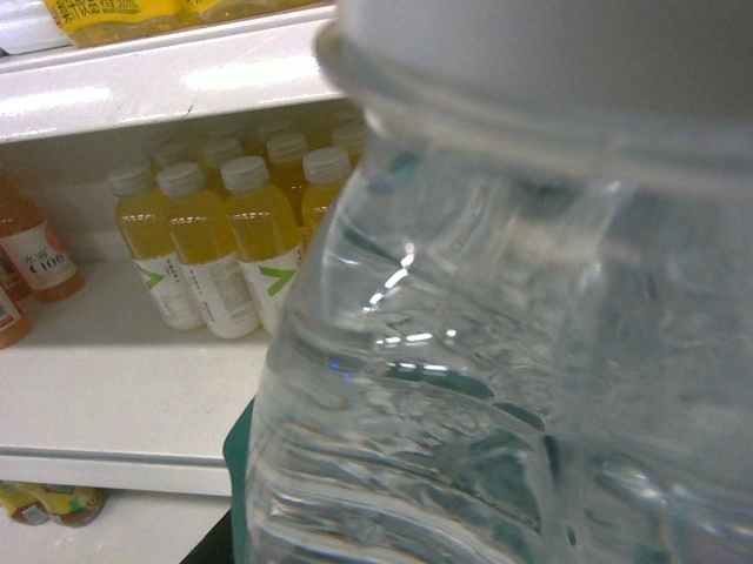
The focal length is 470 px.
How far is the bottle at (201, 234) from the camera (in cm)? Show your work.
True size ≈ 18.9 cm
Edge pixels: (178, 164), (236, 338)
Apparent size = √((236 − 178)² + (338 − 164)²) = 183 px
Distance = focal length × true size ÷ apparent size = 470 × 18.9 ÷ 183 = 48.5 cm
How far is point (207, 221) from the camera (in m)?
0.444
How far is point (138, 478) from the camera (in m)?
0.414
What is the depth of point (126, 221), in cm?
47.2
